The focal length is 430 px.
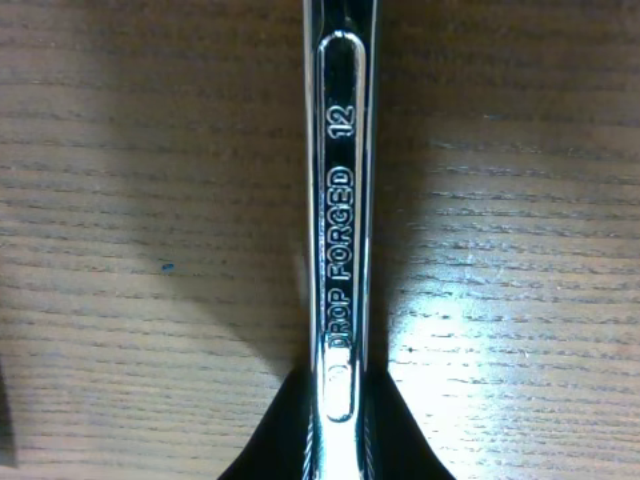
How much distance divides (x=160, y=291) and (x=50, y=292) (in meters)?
0.022

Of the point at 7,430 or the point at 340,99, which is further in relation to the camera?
the point at 7,430

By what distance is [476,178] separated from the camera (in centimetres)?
6.9

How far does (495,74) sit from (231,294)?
5.9 cm

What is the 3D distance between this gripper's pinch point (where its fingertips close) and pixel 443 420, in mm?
26

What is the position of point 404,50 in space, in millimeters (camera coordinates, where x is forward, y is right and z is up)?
(60, 12, 27)

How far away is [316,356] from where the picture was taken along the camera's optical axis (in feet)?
0.272

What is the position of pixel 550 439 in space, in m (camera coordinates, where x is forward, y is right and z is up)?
(0.100, 0.055, -0.048)

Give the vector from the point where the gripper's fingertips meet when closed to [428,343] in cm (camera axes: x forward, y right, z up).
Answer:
(-0.8, 1.8, 1.3)

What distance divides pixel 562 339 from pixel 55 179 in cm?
9.8

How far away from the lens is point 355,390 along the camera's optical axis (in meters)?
0.085

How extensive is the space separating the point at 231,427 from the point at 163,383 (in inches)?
0.79

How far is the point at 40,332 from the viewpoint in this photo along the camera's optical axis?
9.3 cm

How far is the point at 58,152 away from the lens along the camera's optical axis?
7.2 cm

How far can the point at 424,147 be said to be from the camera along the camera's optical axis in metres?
0.067

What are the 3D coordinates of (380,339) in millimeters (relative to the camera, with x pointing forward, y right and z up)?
(87, 12, -20)

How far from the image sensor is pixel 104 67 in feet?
0.212

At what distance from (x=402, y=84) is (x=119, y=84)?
4.2cm

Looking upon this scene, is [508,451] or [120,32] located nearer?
[120,32]

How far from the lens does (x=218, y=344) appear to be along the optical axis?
91mm

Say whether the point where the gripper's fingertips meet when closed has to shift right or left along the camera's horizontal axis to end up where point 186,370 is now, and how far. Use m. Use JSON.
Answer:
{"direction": "left", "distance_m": 0.034}

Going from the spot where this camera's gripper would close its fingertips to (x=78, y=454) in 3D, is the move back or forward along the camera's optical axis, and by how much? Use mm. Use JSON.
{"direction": "forward", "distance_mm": 19}

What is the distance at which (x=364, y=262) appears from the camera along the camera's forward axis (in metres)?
0.075

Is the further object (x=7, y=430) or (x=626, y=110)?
(x=7, y=430)

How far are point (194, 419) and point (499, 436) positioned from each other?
7.3 cm
